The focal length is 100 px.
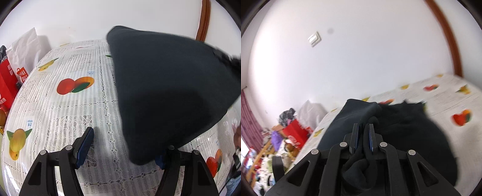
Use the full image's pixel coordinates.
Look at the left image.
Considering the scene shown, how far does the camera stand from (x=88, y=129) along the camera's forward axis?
4.04 inches

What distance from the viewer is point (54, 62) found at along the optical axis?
0.249 meters

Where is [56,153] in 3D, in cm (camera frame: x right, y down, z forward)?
(-5.9, 5.1, 6.1)

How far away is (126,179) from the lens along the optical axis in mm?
79

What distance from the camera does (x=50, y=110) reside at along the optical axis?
0.433 feet

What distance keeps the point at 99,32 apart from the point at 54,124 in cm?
46.0

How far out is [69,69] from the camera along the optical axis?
217 mm

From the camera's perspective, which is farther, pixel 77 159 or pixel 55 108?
pixel 55 108

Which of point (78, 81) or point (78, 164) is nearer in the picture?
point (78, 164)

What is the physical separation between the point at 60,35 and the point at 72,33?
0.218 feet

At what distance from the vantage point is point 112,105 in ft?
0.494

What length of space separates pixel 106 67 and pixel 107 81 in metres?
0.059

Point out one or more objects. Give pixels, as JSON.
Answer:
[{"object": "dark garment", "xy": [167, 89]}]

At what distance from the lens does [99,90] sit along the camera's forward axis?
17.1 cm

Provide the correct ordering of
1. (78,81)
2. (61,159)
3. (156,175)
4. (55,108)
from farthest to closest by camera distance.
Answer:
(78,81) > (55,108) > (156,175) > (61,159)

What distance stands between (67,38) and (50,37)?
10.2 cm

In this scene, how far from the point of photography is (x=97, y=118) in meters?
0.133

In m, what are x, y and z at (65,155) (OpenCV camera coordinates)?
(-0.046, 0.046, 0.058)
